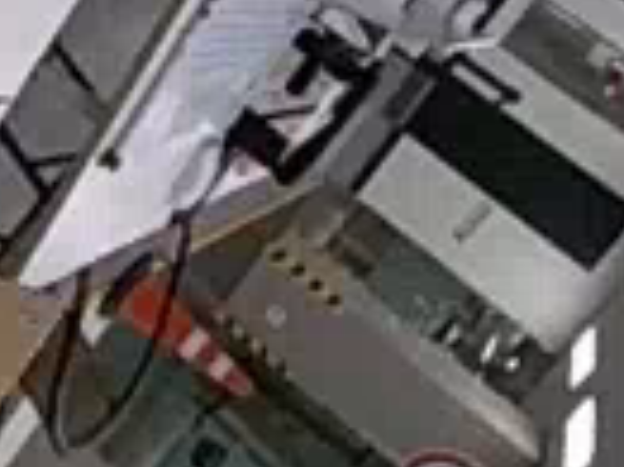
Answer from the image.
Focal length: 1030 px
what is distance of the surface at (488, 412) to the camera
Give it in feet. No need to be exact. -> Depth: 27 feet.
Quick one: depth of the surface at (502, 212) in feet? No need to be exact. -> I'd say 33 feet.
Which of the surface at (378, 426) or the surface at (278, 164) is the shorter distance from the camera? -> Should be the surface at (278, 164).
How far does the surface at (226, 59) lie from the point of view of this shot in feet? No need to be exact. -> It's about 4 feet away.
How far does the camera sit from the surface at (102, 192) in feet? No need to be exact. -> The surface at (102, 192) sits about 4 feet away.
